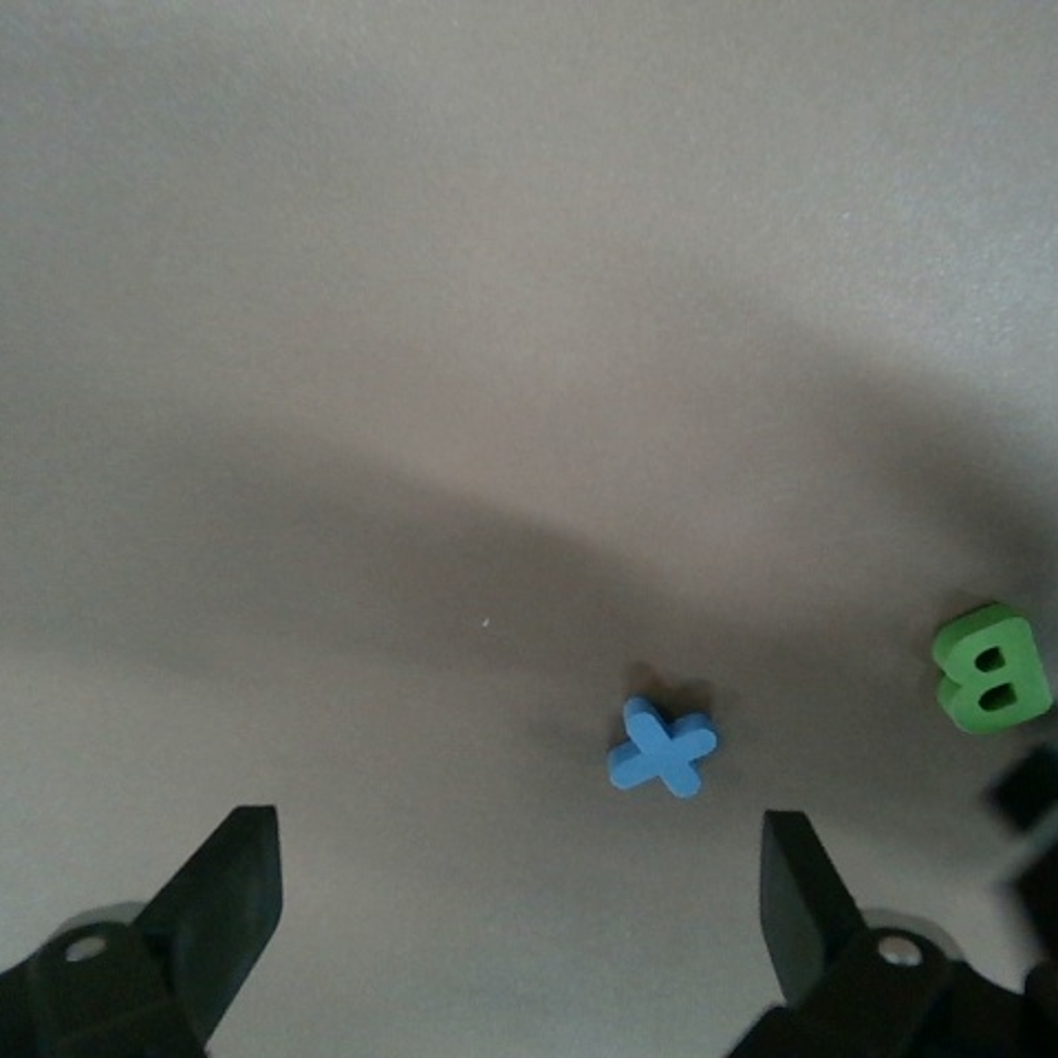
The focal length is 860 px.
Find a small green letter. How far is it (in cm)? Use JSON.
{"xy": [995, 688], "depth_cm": 22.2}
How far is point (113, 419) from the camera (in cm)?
19.4
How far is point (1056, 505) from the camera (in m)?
0.206
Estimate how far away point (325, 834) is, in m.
0.238
